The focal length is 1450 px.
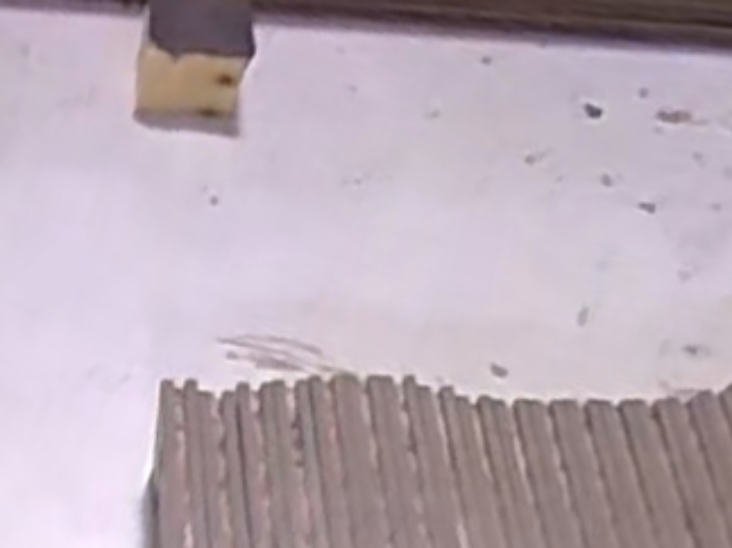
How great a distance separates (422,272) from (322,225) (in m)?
0.058

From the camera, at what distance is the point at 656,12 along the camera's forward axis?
88.1 cm

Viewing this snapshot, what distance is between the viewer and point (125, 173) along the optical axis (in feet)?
2.536

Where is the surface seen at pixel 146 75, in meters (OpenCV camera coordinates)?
(-0.120, -0.109, 0.787)

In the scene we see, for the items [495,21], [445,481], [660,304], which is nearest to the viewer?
[445,481]

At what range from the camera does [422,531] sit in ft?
1.914

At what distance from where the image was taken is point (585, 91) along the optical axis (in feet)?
2.821

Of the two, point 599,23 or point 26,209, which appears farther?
point 599,23

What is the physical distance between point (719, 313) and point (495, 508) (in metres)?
0.219

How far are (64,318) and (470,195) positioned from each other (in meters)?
0.238

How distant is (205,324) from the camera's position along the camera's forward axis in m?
0.710

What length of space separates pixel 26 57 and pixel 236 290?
0.609 feet

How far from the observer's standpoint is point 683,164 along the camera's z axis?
0.839 m

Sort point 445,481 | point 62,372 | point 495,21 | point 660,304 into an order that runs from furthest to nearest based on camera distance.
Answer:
point 495,21 > point 660,304 > point 62,372 > point 445,481

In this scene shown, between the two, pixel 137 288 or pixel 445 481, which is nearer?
pixel 445 481

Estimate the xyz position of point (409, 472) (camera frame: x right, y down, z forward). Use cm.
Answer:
(1.7, 8.1, 59.8)

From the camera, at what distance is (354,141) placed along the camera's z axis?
2.653 ft

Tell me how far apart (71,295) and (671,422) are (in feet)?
0.941

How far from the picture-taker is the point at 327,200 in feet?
2.550

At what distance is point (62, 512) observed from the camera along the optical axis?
640 millimetres

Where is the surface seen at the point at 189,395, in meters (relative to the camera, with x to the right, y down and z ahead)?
(-0.073, 0.050, 0.596)

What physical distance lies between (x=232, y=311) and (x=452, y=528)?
188 millimetres

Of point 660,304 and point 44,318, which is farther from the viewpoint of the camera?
point 660,304
